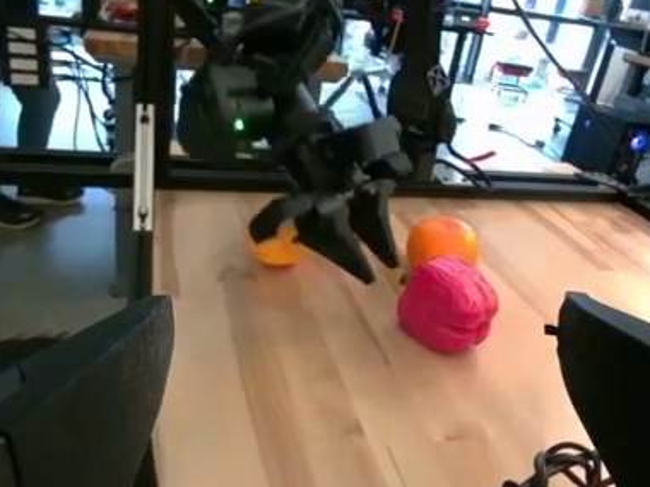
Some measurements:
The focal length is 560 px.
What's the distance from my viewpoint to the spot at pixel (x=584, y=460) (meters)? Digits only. 0.241
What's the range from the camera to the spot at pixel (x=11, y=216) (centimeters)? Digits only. 224.0
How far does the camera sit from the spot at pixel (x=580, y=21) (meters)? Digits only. 4.711
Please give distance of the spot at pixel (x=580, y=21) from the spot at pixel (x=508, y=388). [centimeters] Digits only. 513.0
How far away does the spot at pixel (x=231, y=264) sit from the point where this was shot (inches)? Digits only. 22.4
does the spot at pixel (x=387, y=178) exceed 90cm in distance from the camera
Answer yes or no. no
